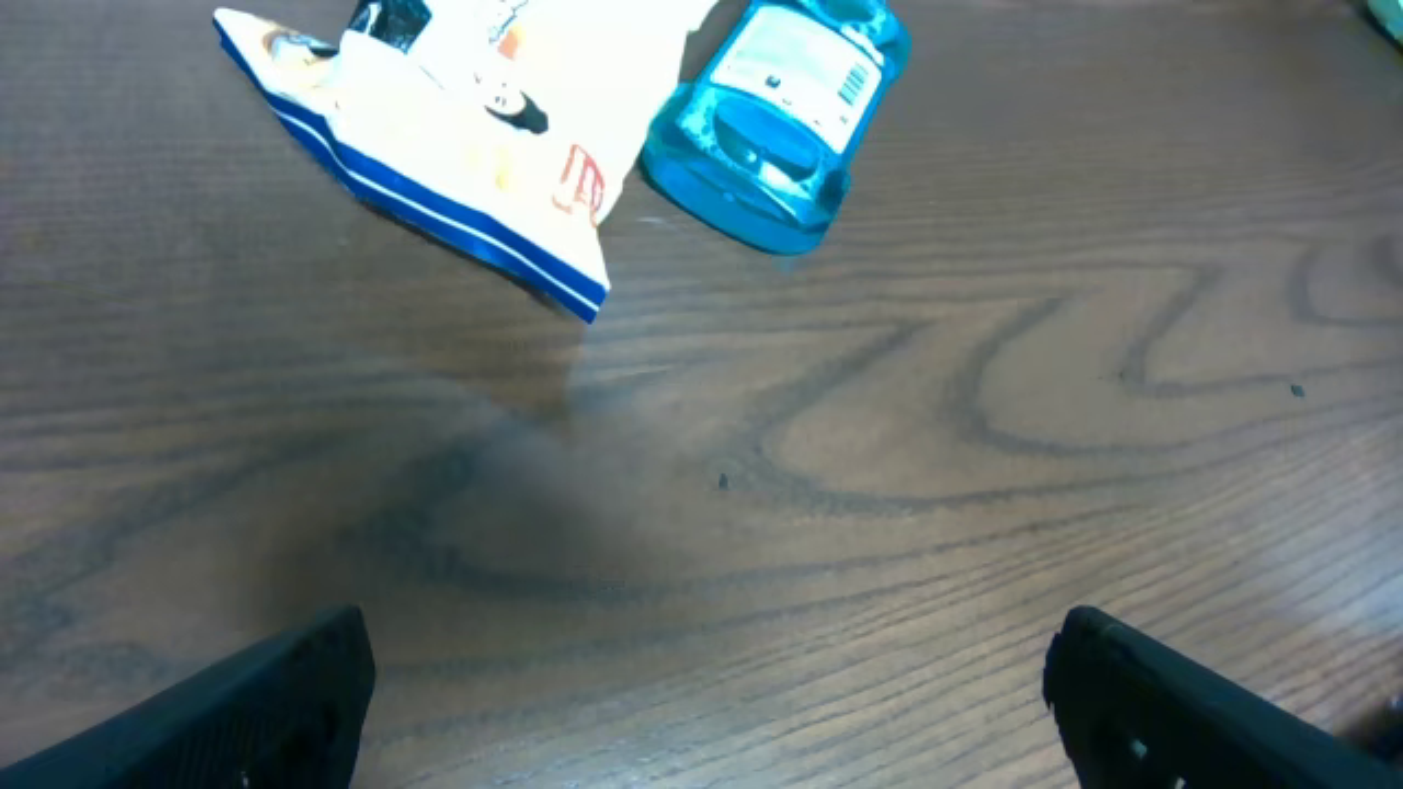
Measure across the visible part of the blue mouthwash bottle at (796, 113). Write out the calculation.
Actual span ≈ 6.5 cm
Endpoints: (704, 70), (859, 142)
Apparent span = √((859 − 704)² + (142 − 70)²) = 171 px
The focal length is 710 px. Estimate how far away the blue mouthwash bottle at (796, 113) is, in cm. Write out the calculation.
Distance = focal length × actual span / apparent span = 710 × 6.5 / 171 = 27.0 cm
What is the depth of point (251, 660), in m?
0.08
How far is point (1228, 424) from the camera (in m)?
0.32
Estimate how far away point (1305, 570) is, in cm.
30.1
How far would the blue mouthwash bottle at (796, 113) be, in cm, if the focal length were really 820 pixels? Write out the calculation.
Distance = focal length × actual span / apparent span = 820 × 6.5 / 171 = 31.2 cm
